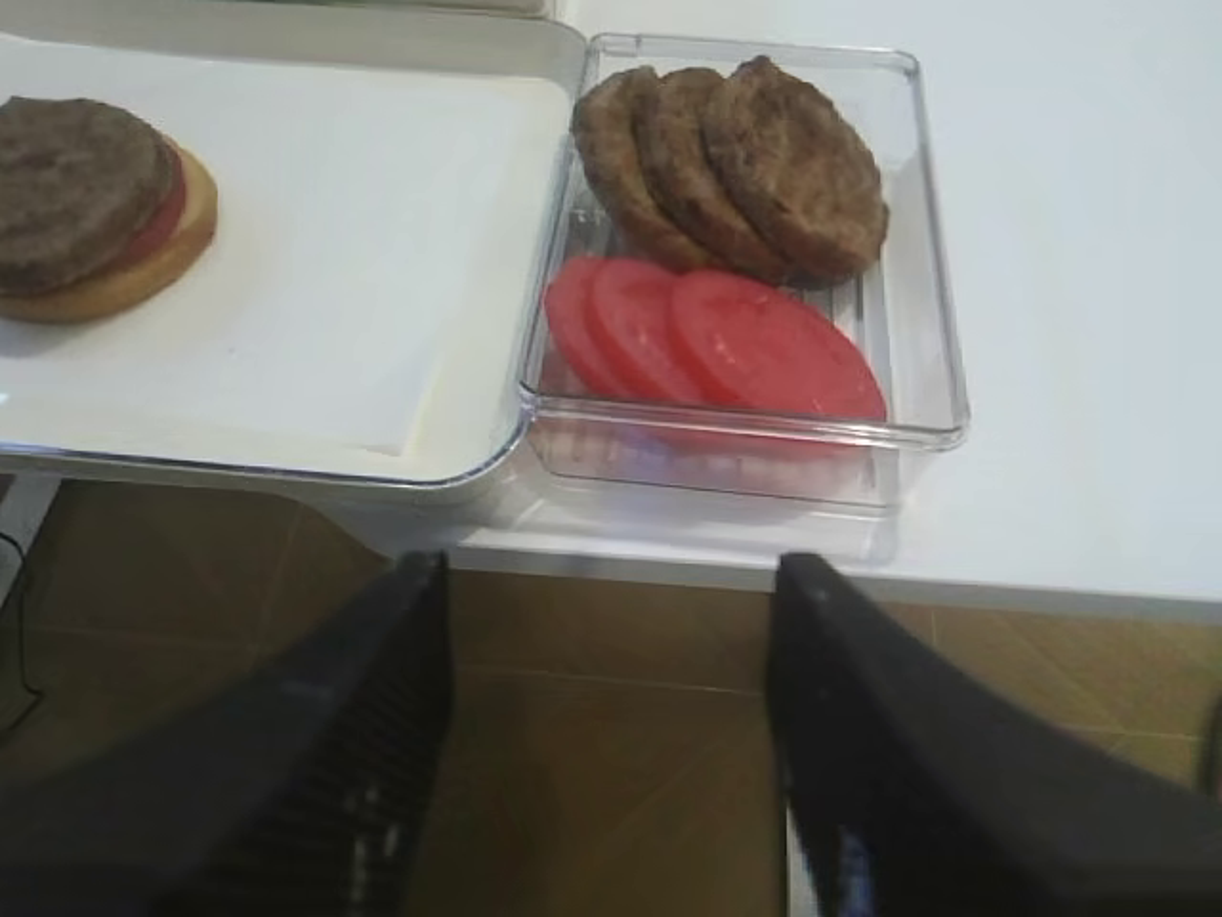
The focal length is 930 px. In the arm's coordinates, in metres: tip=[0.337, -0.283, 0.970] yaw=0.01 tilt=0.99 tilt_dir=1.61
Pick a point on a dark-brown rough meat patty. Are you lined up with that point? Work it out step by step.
Dark-brown rough meat patty: pixel (69, 188)
Where the gripper would land if lowered straight down: (632, 855)
Offset right in the image ~ -0.197 m
Offset up in the image ~ 0.212 m
Image right, in the arm's axes = (cos(yaw), sin(yaw)) = (cos(0.01), sin(0.01)) = (1.000, 0.010)
Image up, in the arm's axes = (-sin(yaw), cos(yaw)) = (-0.010, 1.000)
Move = offset right * image right + offset up * image up = -0.197 * (1.000, 0.010) + 0.212 * (-0.010, 1.000) = (-0.199, 0.210) m
New position = tip + move = (0.337, -0.283) + (-0.199, 0.210) = (0.138, -0.073) m
Length of the move = sqrt((-0.199)**2 + 0.210**2) = 0.289 m
Lined up (within 0.02 m)? 0.289 >= 0.02, so no
